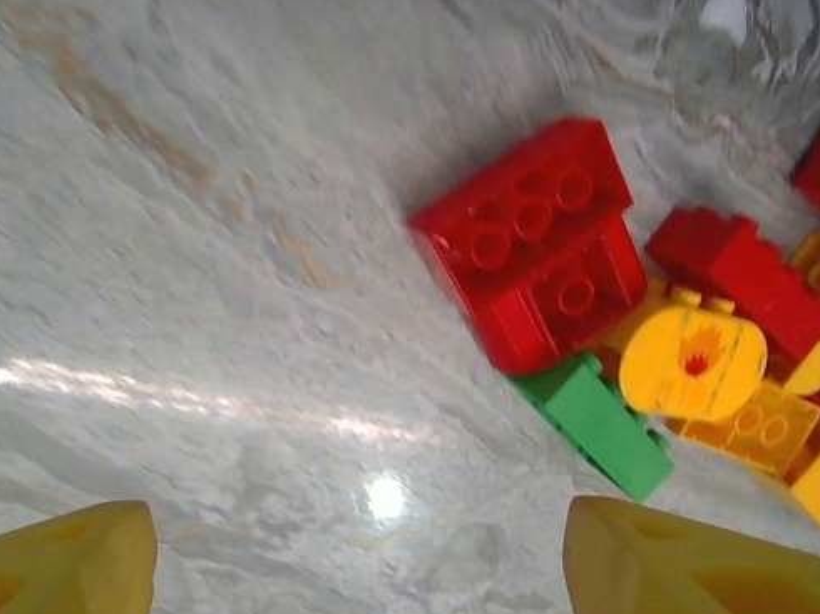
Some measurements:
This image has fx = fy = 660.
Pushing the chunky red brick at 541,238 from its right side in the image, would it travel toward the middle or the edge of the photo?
The middle

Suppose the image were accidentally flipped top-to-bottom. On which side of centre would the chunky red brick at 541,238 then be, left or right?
Right

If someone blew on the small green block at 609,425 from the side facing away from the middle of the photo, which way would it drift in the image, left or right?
Left

